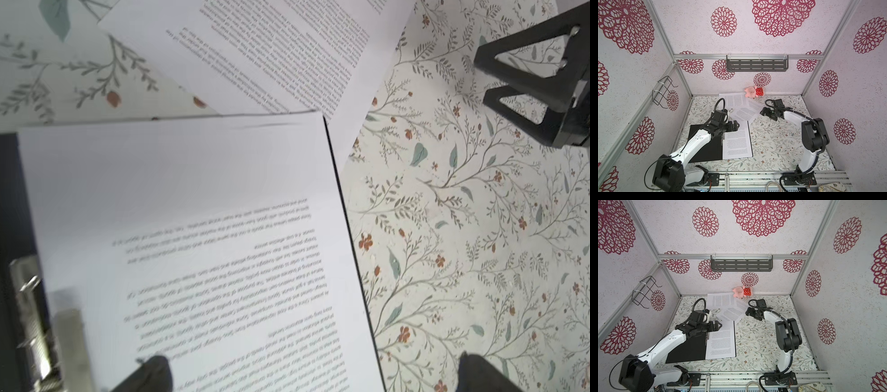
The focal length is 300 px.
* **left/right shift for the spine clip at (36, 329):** Left: 156 mm
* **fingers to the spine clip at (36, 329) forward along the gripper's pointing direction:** 60 mm
